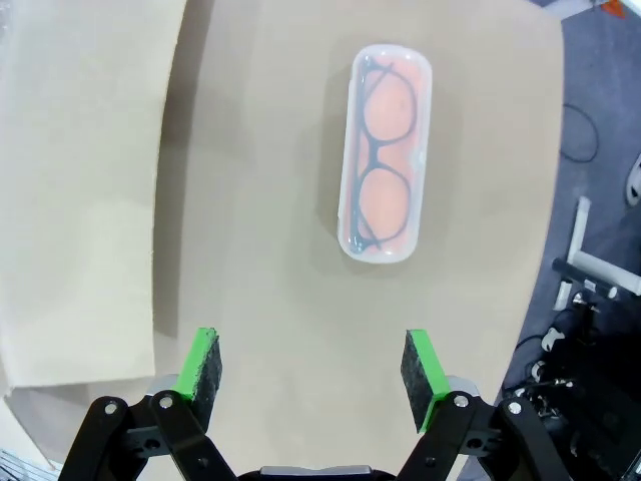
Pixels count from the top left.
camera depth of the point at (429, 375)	11 centimeters
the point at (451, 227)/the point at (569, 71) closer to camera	The point at (451, 227)
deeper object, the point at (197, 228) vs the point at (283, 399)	The point at (283, 399)
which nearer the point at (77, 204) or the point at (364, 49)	The point at (77, 204)
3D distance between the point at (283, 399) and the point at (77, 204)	24 centimeters
